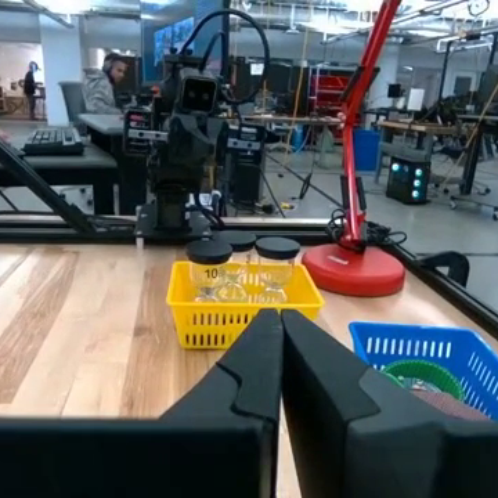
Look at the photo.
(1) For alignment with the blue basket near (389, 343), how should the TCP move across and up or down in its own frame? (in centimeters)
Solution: right by 12.5; down by 16.1
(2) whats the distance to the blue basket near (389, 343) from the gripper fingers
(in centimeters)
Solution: 32.4
